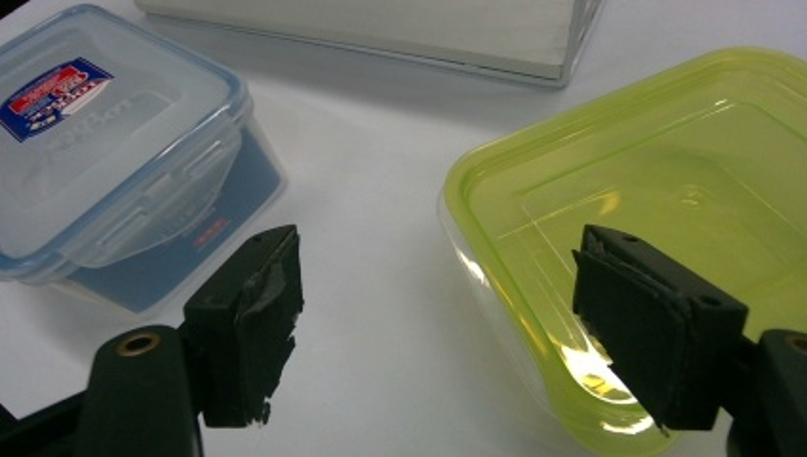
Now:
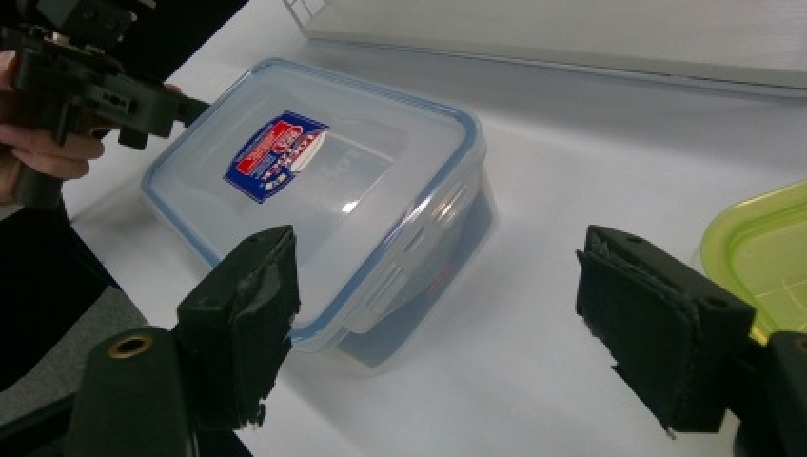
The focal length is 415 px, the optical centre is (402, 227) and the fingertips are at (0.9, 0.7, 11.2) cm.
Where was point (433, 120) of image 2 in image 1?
[206, 81]
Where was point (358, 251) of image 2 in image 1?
[100, 191]
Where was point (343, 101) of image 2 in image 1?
[135, 54]
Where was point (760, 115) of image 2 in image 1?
[525, 99]
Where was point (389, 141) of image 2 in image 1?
[162, 95]
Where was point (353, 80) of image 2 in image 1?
[148, 35]
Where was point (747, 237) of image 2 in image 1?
[481, 180]
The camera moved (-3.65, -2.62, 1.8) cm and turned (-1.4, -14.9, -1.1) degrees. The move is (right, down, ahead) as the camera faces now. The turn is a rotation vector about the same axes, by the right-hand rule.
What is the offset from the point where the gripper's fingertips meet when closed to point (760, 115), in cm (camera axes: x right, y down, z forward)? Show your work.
Match in image 1: (525, 99)
Lens distortion: small
Corrected for the turn = (525, 99) rotated by (1.4, 14.9, 1.1) degrees = (660, 75)
Shift in x = 660 - 760 = -100 px
Pixels from centre = 660 - 402 = 258 px
Depth = (focal length * move right - pixels from centre * move ahead) / shift = (415 * (-3.65) - 258 * 1.8) / (-100) = (-1514.75 - 464.4) / (-100) = -1979.15 / (-100) = 19.8 cm
Right of the camera ~ 17.3 cm
Down from the camera ~ -5.4 cm
From the fingertips = (right, down, depth) - fingertips = (17.3, -5.4, 19.8) - (0.9, 0.7, 11.2) = (16.4, -6.1, 8.6) cm
Between the fingers? no
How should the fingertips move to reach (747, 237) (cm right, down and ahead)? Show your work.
Match in image 1: (481, 180)
Lens distortion: small
Corrected for the turn = (481, 180) rotated by (1.4, 14.9, 1.1) degrees = (603, 168)
Shift in x = 603 - 747 = -144 px
Pixels from centre = 603 - 402 = 201 px
Depth = (focal length * move right - pixels from centre * move ahead) / shift = (415 * (-3.65) - 201 * 1.8) / (-144) = (-1514.75 - 361.8) / (-144) = -1876.55 / (-144) = 13.0 cm
Right of the camera = (x - centre x) * depth / focal length = (747 - 402) * 13.0 / 415 = 10.8 cm
Down from the camera = (y - centre y) * depth / focal length = (237 - 227) * 13.0 / 415 = 0.3 cm
From the fingertips = (right, down, depth) - fingertips = (10.8, 0.3, 13.0) - (0.9, 0.7, 11.2) = (9.9, -0.4, 1.8) cm
Between the fingers? no
